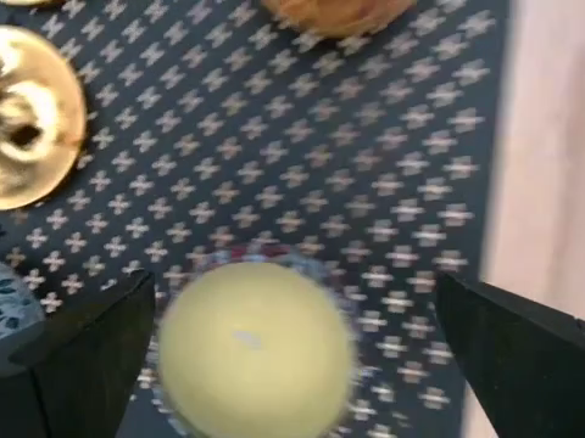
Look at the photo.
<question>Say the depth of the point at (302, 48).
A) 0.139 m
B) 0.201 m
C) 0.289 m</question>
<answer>A</answer>
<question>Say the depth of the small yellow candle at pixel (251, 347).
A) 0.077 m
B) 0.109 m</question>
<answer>B</answer>
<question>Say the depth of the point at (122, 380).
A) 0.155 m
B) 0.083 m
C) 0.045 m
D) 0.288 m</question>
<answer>B</answer>
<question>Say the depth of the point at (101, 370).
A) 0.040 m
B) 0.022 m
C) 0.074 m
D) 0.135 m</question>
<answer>C</answer>
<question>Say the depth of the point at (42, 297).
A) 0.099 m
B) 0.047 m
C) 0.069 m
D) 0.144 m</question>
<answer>D</answer>
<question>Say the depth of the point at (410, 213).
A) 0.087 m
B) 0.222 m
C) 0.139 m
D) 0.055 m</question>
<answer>C</answer>
